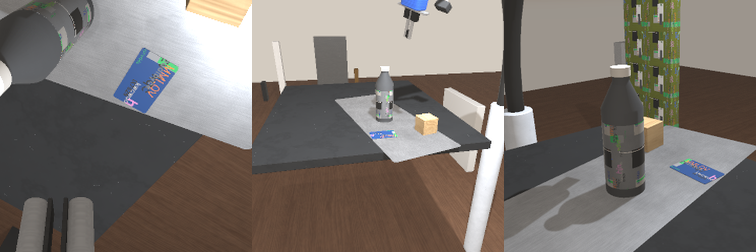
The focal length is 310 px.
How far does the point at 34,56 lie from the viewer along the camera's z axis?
25.2cm

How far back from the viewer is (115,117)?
469 mm

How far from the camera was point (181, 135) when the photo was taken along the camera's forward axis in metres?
0.468

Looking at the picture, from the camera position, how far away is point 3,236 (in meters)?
2.321

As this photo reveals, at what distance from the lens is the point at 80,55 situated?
41.9cm

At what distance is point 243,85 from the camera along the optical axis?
0.408 m

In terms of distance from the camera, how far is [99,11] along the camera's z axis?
0.381 metres
